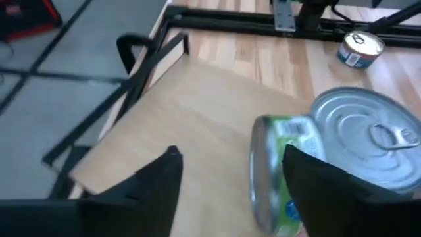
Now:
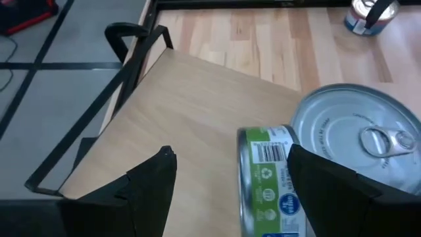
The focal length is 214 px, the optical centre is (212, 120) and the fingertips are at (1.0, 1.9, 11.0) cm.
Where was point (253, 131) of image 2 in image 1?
[278, 116]
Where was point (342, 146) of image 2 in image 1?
[354, 137]
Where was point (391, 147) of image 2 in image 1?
[397, 141]
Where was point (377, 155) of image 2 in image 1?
[385, 147]
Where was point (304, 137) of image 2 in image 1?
[320, 128]
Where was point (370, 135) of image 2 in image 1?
[378, 130]
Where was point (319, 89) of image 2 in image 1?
[331, 91]
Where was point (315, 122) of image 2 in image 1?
[329, 116]
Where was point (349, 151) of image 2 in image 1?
[360, 142]
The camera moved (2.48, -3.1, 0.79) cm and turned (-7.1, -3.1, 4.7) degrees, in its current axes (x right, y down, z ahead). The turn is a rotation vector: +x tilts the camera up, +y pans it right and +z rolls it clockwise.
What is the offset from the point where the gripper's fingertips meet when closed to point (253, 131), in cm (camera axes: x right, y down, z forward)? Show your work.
Match in image 1: (278, 116)
Lens distortion: small
Without the rotation = (278, 116) rotated by (7.1, 3.1, -4.7) degrees = (290, 83)
Shift in y = 83 - 131 = -48 px
Pixels from centre = 83 - 120 = -37 px
Depth = (focal length * move down - pixels from centre * move ahead) / shift = (214 * (-3.1) - (-37) * 0.79) / (-48) = (-663.4 - (-29.23)) / (-48) = -634.17 / (-48) = 13.2 cm
Right of the camera = (x - centre x) * depth / focal length = (253 - 212) * 13.2 / 214 = 2.5 cm
Down from the camera = (y - centre y) * depth / focal length = (131 - 120) * 13.2 / 214 = 0.7 cm
From the fingertips = (right, down, depth) - fingertips = (2.5, 0.7, 13.2) - (1.0, 1.9, 11.0) = (1.5, -1.2, 2.2) cm
Is that point where the fingertips would close? no
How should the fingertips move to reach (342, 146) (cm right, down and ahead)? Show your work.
Match in image 1: (354, 137)
Lens distortion: small
Without the rotation = (354, 137) rotated by (7.1, 3.1, -4.7) degrees = (371, 98)
Shift in y = 98 - 146 = -48 px
Pixels from centre = 98 - 120 = -22 px
Depth = (focal length * move down - pixels from centre * move ahead) / shift = (214 * (-3.1) - (-22) * 0.79) / (-48) = (-663.4 - (-17.38)) / (-48) = -646.02 / (-48) = 13.5 cm
Right of the camera = (x - centre x) * depth / focal length = (342 - 212) * 13.5 / 214 = 8.2 cm
Down from the camera = (y - centre y) * depth / focal length = (146 - 120) * 13.5 / 214 = 1.6 cm
From the fingertips = (right, down, depth) - fingertips = (8.2, 1.6, 13.5) - (1.0, 1.9, 11.0) = (7.2, -0.3, 2.5) cm
Is that point where the fingertips would close? no
